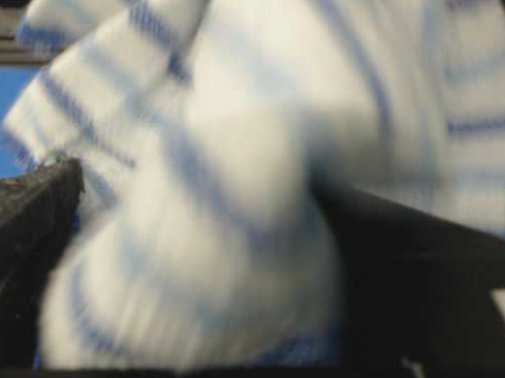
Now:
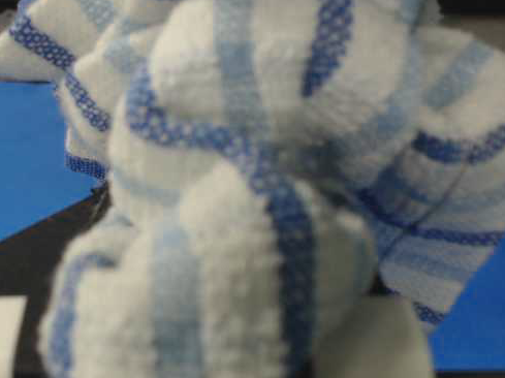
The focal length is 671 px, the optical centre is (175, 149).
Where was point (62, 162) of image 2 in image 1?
hidden
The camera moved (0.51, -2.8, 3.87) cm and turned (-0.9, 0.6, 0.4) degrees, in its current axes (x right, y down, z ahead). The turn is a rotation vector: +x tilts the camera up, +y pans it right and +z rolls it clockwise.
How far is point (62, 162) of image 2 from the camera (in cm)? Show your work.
Same point in image 1: hidden, so can't triangulate
Depth ~ 55.2 cm
